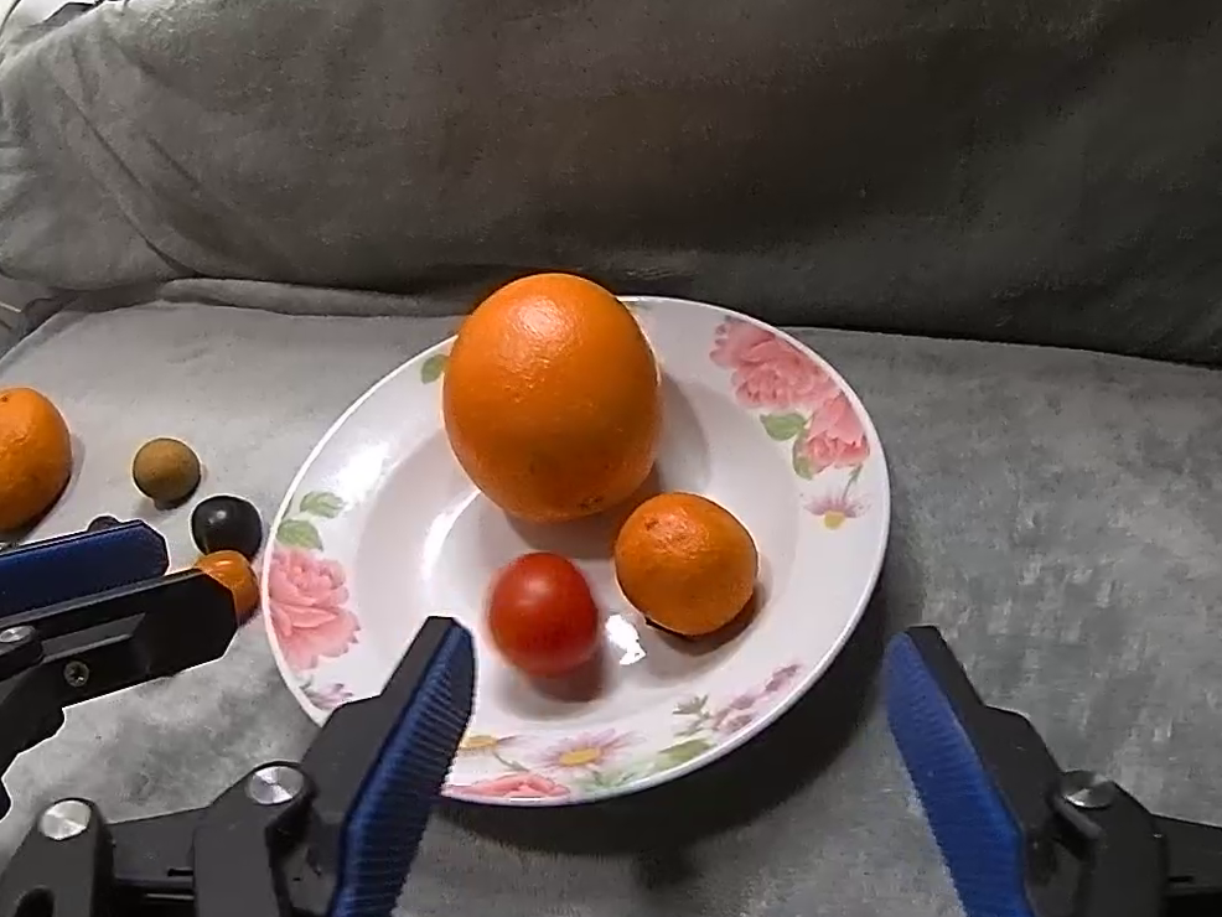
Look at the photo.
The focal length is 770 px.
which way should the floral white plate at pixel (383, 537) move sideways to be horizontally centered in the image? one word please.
Right.
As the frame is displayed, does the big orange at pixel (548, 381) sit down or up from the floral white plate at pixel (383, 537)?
Up.
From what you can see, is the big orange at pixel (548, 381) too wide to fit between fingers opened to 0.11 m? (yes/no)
No.
